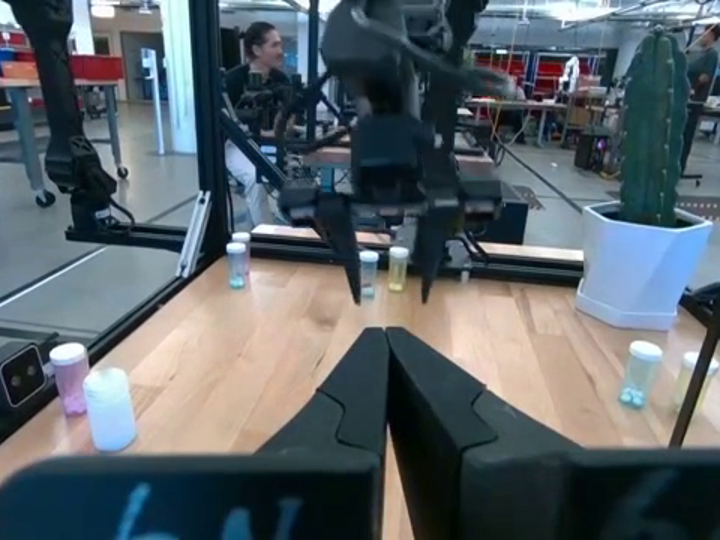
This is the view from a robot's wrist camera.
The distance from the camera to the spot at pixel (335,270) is 0.780 meters.
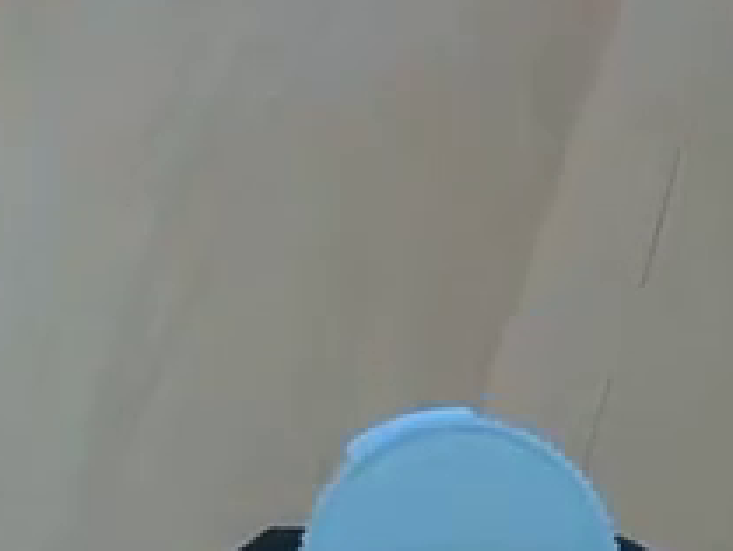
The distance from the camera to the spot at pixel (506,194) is 0.185 meters.
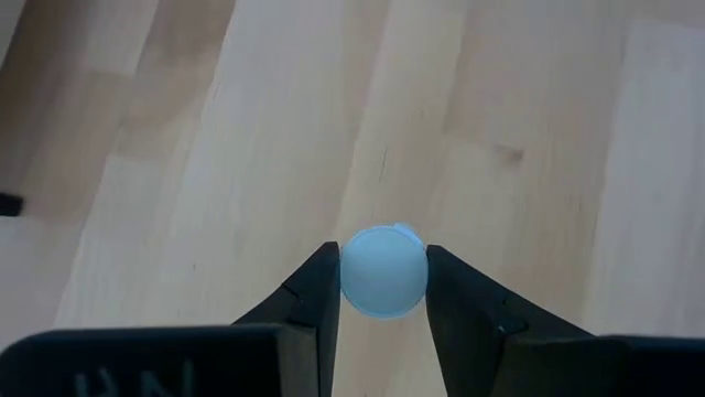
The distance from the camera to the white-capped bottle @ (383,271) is 0.101 meters.
